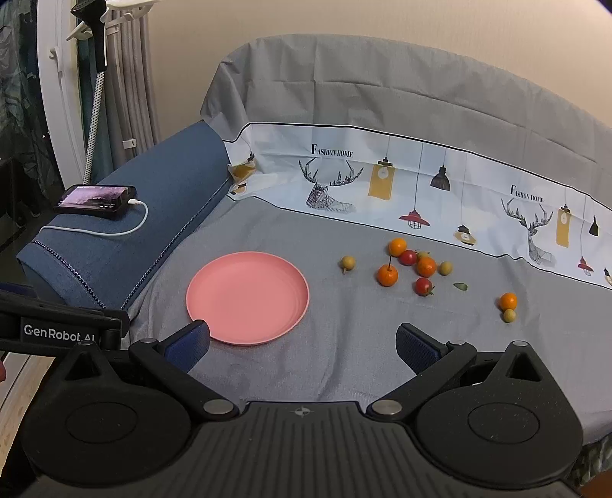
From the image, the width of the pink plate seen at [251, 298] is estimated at 20.0 centimeters.
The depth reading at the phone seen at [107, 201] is 38.2 centimeters.
